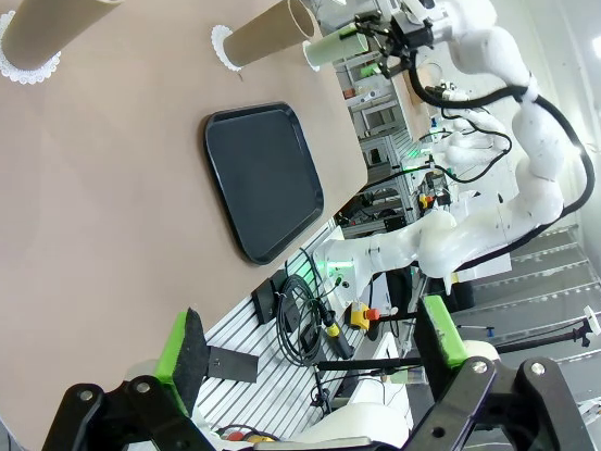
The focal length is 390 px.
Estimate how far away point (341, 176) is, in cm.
104.8
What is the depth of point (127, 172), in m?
0.465
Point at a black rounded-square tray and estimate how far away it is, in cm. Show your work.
Pixel: (260, 160)
Edges: (242, 109), (288, 242)
Apparent span = √((288 - 242)² + (242 - 109)²) = 141 px
Actual span ≈ 26.4 cm
Distance = focal length × actual span / apparent span = 390 × 26.4 / 141 = 73.0 cm
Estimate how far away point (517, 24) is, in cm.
391.0
